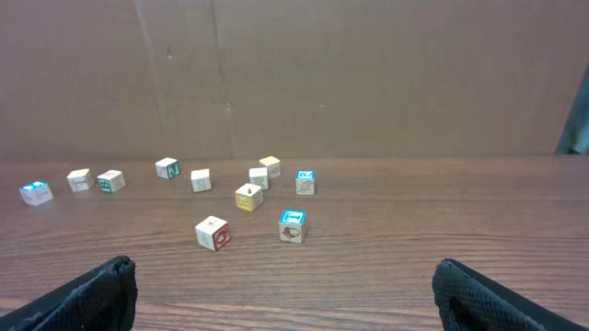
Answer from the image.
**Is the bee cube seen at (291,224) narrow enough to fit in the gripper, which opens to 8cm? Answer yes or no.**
Yes.

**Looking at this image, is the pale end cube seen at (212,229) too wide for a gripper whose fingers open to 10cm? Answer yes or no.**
No.

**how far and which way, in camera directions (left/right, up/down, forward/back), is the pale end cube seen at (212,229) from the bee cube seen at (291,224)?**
10.0cm left, 0.5cm down, 0.5cm back.

